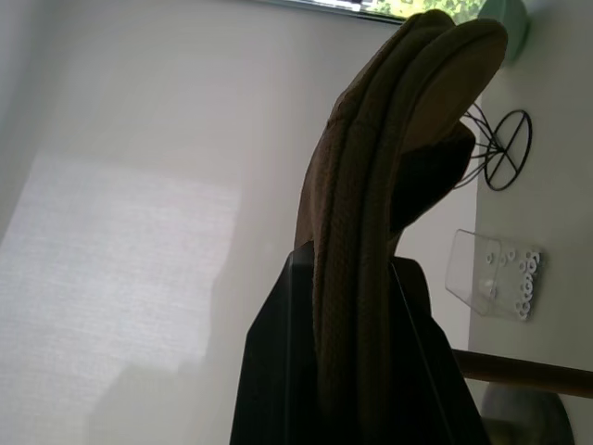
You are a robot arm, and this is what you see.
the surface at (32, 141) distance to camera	791 mm
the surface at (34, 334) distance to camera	708 mm
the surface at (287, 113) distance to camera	783 mm
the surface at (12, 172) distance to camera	778 mm
